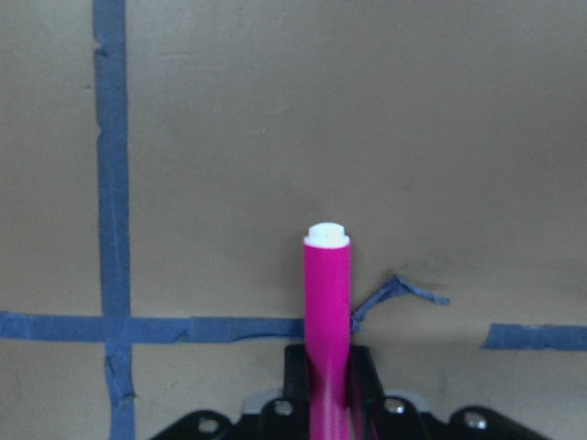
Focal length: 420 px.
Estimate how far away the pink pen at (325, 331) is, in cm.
14.3
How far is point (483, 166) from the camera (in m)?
0.148
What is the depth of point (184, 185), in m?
0.145
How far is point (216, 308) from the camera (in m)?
0.152
